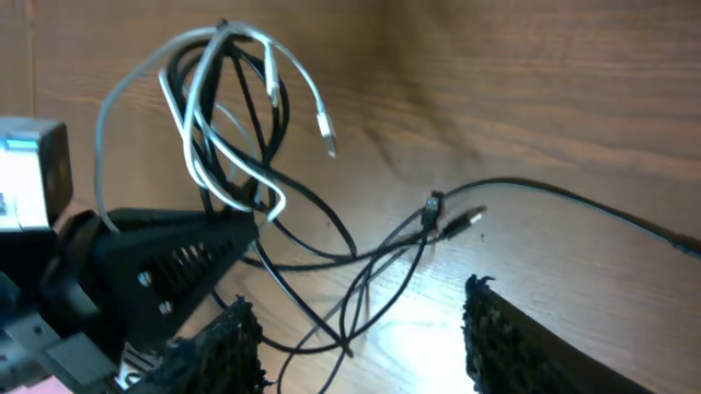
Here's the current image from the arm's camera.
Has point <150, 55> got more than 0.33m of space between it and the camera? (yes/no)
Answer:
yes
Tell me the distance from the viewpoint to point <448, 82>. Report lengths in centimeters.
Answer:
34.9cm
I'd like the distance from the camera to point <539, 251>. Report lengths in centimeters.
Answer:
32.5cm
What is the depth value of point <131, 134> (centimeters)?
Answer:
59.0cm
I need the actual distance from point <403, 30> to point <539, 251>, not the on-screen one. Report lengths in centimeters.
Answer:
25.4cm
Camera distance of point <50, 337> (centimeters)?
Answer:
14.6cm
